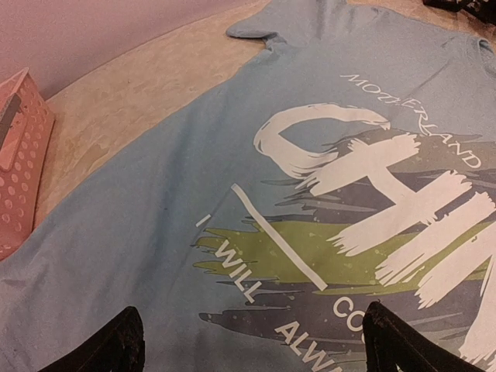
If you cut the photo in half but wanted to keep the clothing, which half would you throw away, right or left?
left
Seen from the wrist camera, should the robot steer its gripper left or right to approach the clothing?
right
